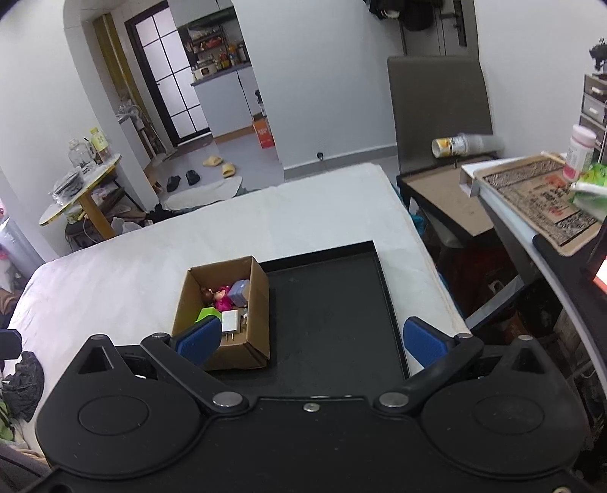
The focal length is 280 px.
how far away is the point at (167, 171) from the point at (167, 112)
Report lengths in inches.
~37.5in

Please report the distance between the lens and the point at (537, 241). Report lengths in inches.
~9.8in

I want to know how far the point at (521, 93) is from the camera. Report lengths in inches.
~22.9in

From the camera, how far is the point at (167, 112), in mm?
~2818mm

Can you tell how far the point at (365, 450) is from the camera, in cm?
~4.2cm

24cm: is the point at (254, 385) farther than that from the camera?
yes

